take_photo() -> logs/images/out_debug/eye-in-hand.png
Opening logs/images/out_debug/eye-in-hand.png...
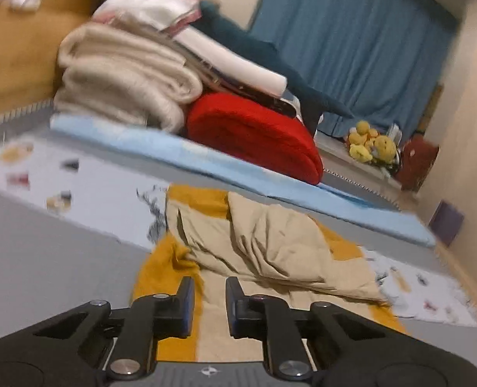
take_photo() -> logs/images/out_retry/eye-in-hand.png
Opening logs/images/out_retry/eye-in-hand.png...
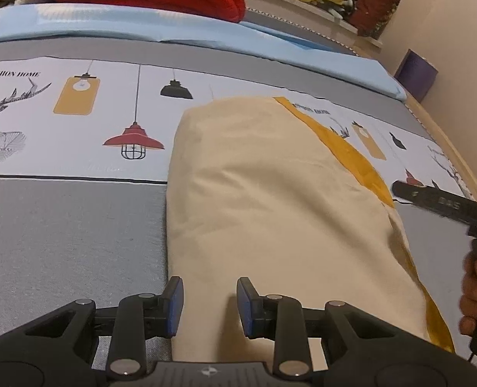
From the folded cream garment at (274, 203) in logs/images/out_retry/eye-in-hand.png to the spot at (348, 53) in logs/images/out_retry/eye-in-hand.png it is 136 centimetres.
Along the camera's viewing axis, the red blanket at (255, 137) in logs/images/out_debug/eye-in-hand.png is 106 centimetres out.
